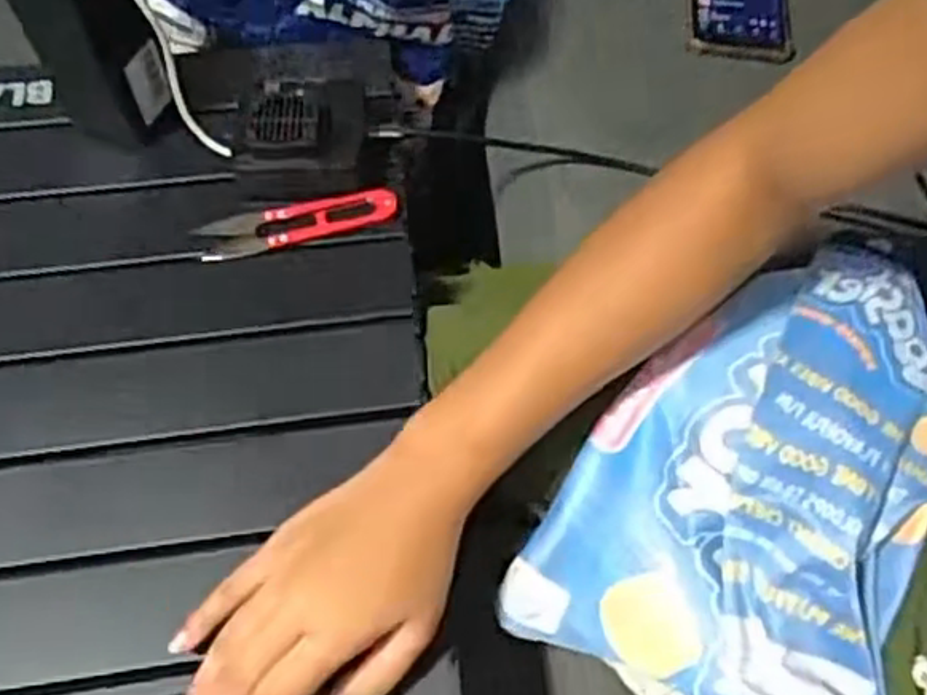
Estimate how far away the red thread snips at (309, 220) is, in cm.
59.7
